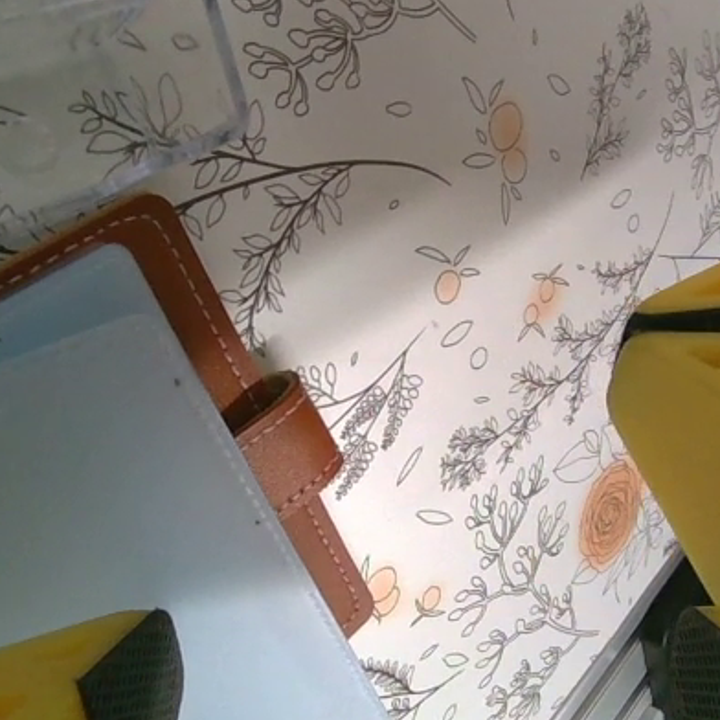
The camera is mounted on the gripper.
### My hand camera: how far up or down to the wallet at (276, 425) from my aim, in millimetres? Say it as you would aloud.
Up eight millimetres

### how far forward must the claw go to be level with the wallet at (276, 425)
I need it in millimetres. Say it as you would aloud.
Forty-four millimetres

### Tell me which way, left or right, the TCP should go for the wallet at (276, 425).
Left

